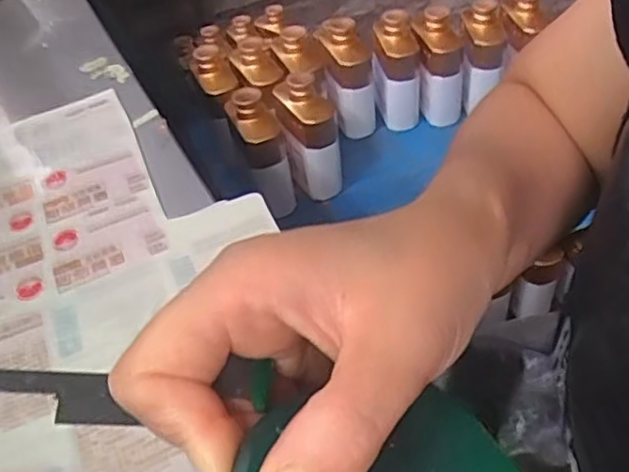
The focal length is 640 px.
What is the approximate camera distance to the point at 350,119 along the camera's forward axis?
102.5 cm

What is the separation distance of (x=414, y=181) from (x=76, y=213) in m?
0.633

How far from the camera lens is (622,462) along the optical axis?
0.206 m

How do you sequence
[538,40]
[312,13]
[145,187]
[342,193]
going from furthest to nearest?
[312,13]
[342,193]
[145,187]
[538,40]

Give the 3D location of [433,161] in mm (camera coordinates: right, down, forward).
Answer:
(194, -121, 1039)

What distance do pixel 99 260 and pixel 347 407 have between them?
0.317 meters

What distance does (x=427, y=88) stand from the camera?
1001 millimetres

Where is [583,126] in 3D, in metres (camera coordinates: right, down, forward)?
(0.129, -0.052, 0.303)

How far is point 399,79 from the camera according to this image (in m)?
0.988

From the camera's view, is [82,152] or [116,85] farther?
[116,85]

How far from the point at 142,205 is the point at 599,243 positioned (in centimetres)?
31.2

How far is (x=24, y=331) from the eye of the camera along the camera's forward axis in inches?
15.67

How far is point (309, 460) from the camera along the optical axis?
0.145m

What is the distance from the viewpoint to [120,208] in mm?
461

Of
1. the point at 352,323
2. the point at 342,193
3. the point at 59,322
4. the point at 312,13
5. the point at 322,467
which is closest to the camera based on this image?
the point at 322,467

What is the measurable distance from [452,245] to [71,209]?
0.355 m

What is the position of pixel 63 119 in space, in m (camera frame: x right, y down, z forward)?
(-0.206, -0.095, 0.549)

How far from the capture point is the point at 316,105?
87.4cm

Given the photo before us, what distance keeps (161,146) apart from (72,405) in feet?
1.107

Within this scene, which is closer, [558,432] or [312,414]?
[312,414]

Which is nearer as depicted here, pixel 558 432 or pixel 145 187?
pixel 558 432

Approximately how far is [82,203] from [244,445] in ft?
1.150

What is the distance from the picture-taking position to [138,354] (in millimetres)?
159
